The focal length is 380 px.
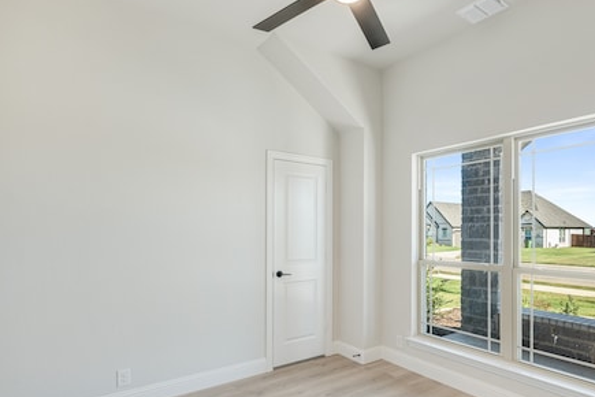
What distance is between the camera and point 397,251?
3825mm

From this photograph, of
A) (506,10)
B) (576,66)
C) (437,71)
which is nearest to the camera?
(576,66)

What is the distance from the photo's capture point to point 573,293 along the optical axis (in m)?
2.49

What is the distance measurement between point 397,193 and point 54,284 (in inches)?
118

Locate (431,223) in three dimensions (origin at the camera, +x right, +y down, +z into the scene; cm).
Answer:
(136, 26, 367)

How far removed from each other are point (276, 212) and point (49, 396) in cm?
225

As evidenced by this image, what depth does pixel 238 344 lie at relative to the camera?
3.51 metres

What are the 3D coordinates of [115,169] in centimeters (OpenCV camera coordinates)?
(-136, -21, 311)

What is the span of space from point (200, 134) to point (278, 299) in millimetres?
1705

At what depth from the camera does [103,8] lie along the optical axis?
3200 mm

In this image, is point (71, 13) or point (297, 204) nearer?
point (71, 13)

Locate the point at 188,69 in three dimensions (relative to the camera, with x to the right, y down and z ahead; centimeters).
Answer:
(-90, -108, 348)

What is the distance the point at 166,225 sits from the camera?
10.7ft

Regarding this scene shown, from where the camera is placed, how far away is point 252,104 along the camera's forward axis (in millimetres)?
3758

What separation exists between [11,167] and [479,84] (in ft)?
11.5

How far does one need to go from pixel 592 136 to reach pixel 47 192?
382 cm

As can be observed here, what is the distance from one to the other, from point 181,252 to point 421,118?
2.53 m

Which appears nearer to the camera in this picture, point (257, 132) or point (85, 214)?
point (85, 214)

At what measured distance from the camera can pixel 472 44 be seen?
320cm

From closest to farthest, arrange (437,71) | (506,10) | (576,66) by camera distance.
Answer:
(576,66)
(506,10)
(437,71)

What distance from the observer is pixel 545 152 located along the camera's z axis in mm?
2759

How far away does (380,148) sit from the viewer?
13.5 feet

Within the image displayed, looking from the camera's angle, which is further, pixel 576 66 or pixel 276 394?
pixel 276 394
